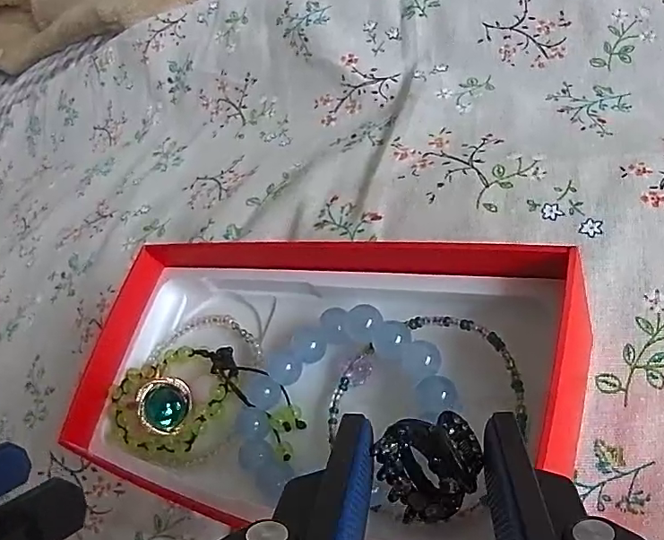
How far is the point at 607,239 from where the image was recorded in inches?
7.58

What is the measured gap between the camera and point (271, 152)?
13.71 inches

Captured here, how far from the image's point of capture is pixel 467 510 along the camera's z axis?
4.50 inches

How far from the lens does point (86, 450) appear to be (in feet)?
0.652

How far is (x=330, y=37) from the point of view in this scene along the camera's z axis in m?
0.354

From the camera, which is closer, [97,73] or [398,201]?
[398,201]

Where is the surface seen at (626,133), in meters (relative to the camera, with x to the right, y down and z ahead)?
(0.137, -0.067, 0.228)

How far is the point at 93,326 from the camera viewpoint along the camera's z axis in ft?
1.000

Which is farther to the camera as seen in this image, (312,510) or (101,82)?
(101,82)

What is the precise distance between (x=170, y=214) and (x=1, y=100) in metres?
0.565

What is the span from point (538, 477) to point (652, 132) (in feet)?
0.670

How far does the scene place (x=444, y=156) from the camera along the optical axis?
0.260m

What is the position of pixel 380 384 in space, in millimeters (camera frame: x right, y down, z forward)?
(14, 34, 163)

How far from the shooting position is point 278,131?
1.192 ft

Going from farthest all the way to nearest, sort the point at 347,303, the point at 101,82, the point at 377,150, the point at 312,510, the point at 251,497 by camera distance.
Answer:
the point at 101,82 → the point at 377,150 → the point at 347,303 → the point at 251,497 → the point at 312,510

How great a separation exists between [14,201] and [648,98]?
556 millimetres

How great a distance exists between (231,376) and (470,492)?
0.335 ft
